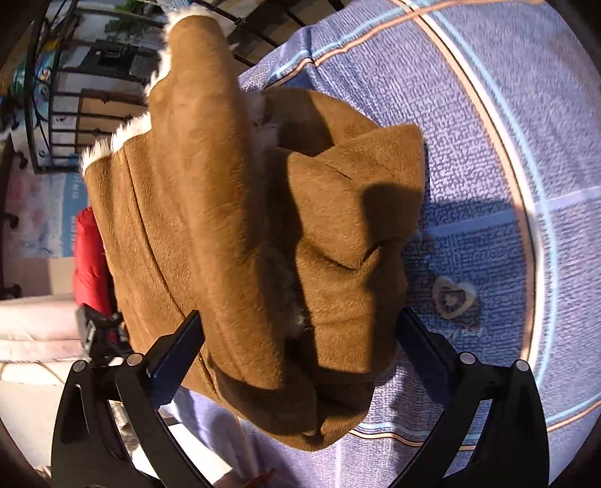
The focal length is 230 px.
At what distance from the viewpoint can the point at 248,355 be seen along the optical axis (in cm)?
9.1

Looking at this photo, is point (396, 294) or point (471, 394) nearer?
point (471, 394)

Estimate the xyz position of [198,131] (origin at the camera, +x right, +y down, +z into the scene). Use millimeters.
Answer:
(-47, -51, 89)

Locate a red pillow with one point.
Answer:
(90, 263)

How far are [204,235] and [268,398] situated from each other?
0.082 metres

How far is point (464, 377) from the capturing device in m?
0.052

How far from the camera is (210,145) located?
0.090m

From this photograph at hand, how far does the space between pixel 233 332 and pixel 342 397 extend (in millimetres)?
73

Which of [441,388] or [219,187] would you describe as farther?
[219,187]

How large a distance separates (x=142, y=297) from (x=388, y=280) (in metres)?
0.179

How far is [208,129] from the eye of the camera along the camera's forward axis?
90 mm

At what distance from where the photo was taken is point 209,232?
91 millimetres

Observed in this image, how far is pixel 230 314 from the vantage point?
0.091 metres

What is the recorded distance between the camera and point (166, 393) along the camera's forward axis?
6.1cm

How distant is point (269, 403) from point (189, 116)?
145 millimetres

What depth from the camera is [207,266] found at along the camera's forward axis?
0.299 ft

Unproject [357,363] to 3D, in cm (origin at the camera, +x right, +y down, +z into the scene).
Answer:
(2.8, 6.0, 10.0)

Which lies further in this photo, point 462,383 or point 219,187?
point 219,187
